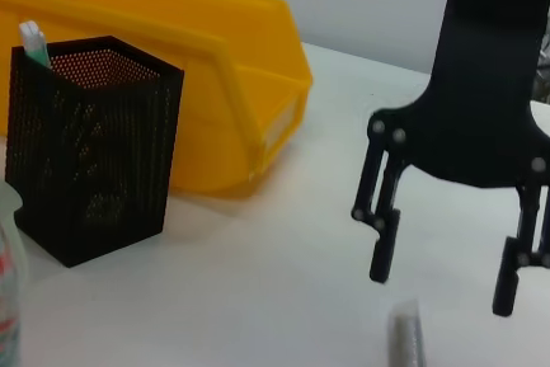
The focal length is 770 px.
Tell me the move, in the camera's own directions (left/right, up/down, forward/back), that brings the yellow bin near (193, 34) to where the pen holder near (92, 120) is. Left by 5 centimeters, down by 5 centimeters, back by 8 centimeters
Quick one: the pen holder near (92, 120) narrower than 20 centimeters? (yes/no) Yes
